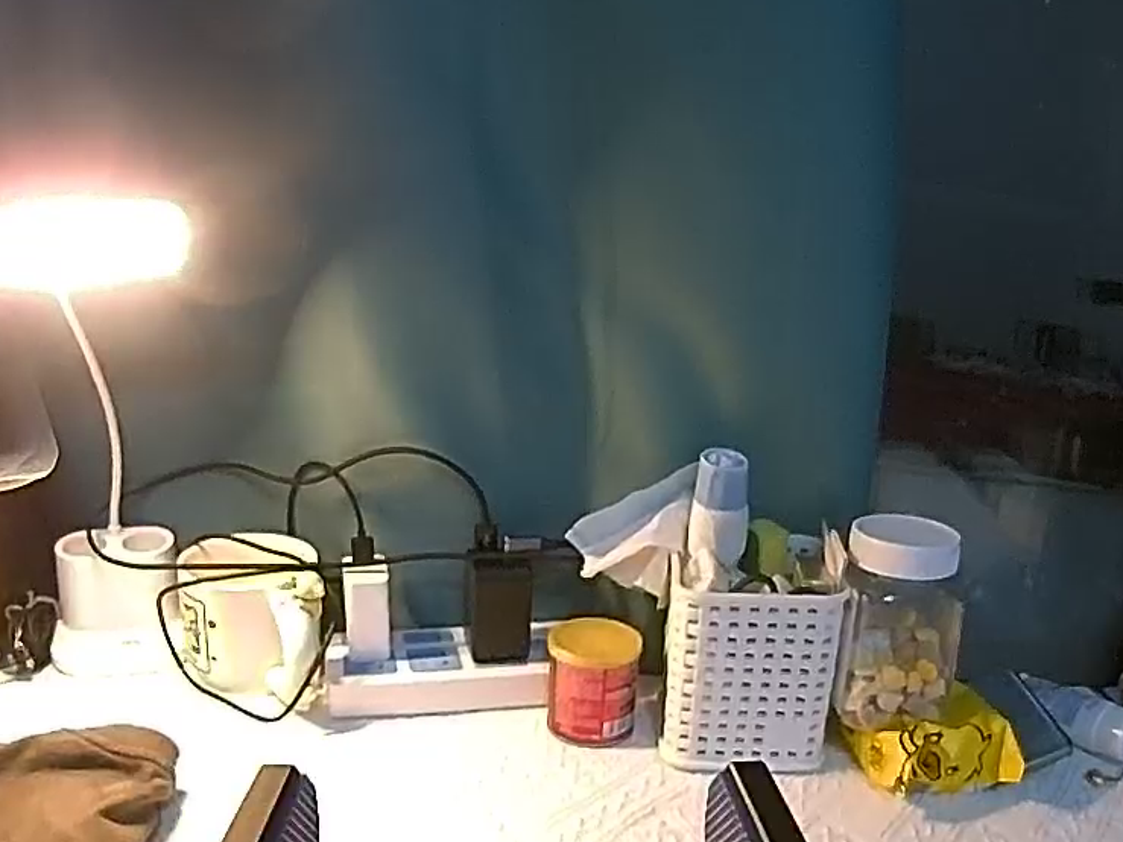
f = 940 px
1. Ignoring the half of the frame that the part of the white basket at [752, 677] is missing from, which half remains to look at, left or right?
Right
2. Want the white basket at [752, 677] farther from the image centre? Push it from which side, right or left?
Left
